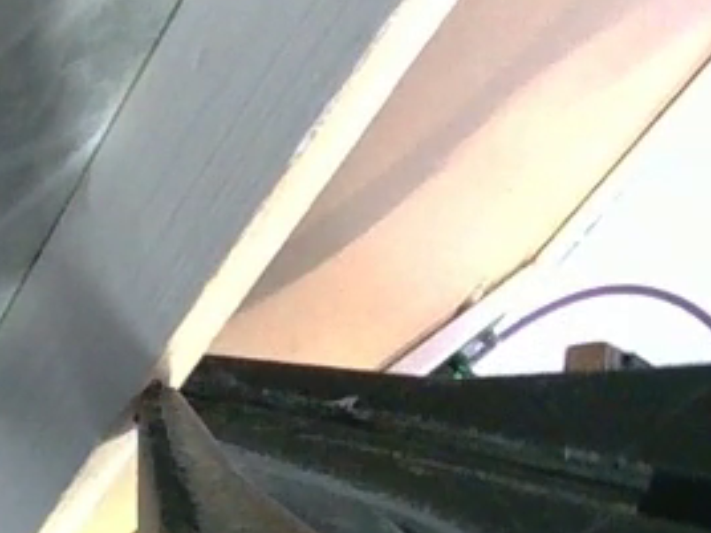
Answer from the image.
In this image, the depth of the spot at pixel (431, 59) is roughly 21.5cm.
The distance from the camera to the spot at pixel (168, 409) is 12.8cm.
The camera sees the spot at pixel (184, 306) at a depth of 13.3cm.
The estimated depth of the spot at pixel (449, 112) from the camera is 25.1cm.
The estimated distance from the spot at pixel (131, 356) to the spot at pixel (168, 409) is 1.3cm.
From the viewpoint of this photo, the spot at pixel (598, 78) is 35.5cm away.
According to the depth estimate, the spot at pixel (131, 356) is 13.8cm from the camera.
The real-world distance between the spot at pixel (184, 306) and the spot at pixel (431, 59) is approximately 9.8cm.
